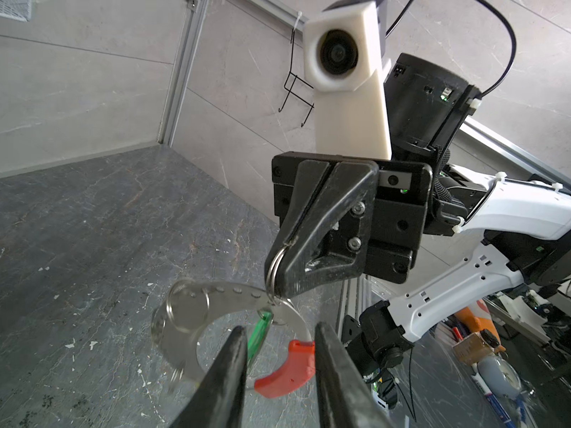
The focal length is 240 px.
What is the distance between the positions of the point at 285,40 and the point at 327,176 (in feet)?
2.038

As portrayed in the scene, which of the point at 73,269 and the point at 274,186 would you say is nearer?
the point at 274,186

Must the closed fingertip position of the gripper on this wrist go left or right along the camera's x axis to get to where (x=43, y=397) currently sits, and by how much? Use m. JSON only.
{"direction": "left", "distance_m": 0.274}

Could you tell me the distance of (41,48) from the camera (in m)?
0.407

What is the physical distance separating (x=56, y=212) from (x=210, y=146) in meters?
0.453

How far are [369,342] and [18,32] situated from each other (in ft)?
2.567

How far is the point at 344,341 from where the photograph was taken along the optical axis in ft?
1.773

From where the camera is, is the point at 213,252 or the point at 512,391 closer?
the point at 213,252

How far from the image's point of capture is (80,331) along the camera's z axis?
0.336 meters

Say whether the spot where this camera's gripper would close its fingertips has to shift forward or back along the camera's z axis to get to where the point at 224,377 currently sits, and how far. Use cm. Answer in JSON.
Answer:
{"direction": "back", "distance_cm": 2.7}

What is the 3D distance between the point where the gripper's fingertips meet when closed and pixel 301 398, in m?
0.406

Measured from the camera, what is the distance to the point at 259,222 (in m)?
0.716

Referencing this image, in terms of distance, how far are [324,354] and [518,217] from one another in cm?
29.4

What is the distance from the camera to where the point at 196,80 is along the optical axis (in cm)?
72.5

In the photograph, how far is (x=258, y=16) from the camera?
0.606 m

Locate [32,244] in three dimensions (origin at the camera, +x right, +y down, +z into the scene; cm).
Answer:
(-40.7, 4.6, 38.1)

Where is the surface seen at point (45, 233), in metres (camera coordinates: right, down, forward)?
(-0.408, 0.031, 0.403)

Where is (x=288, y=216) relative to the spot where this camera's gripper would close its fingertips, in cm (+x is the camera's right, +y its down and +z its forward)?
(0.3, -4.6, 2.2)

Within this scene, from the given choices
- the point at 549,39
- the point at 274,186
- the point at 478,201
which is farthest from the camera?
the point at 549,39

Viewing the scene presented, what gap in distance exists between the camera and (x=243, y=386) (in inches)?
3.30

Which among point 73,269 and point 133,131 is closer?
point 73,269

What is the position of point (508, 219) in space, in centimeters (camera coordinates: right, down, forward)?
(23.2, 0.5, 25.3)

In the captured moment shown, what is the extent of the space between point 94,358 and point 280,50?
704 millimetres

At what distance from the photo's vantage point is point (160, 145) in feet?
2.494

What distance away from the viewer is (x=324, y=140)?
0.523ft

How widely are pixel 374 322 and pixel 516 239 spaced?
0.845ft

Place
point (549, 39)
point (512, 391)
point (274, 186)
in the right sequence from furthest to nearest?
point (512, 391) → point (549, 39) → point (274, 186)
